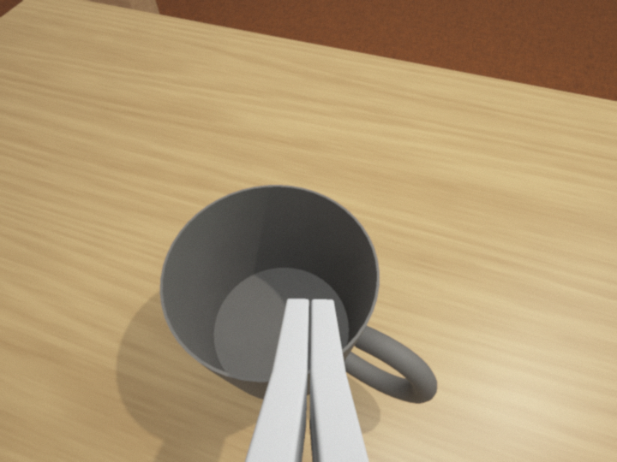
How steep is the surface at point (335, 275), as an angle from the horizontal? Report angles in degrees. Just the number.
84

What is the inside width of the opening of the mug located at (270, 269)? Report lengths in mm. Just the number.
87

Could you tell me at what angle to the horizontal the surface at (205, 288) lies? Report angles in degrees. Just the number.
84

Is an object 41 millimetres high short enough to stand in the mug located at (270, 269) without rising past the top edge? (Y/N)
Y.

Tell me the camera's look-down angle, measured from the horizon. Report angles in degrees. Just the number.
57

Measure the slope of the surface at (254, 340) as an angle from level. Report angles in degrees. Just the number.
0

